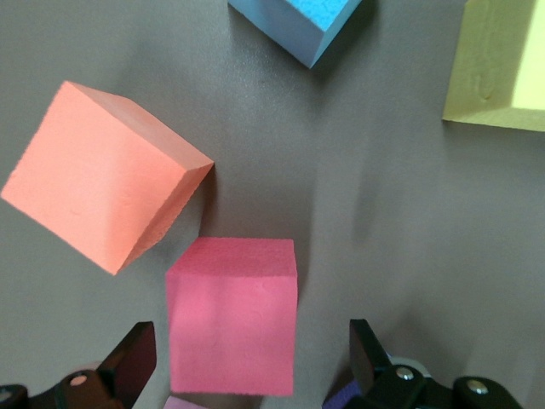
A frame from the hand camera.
### Relative to the orange block @ (x=105, y=175), is the camera's pointing error a leftward one? Return JSON.
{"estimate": "no"}

### If the camera photo were rotated 360 degrees, which side of the blue block @ (x=303, y=25) would the yellow block @ (x=496, y=89) appear on: left or right? Return JSON.
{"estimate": "right"}

### When the orange block @ (x=105, y=175) and the yellow block @ (x=496, y=89) are slid together sideways, which edge of the yellow block @ (x=496, y=89) makes contact, right or left? Return JSON.
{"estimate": "left"}

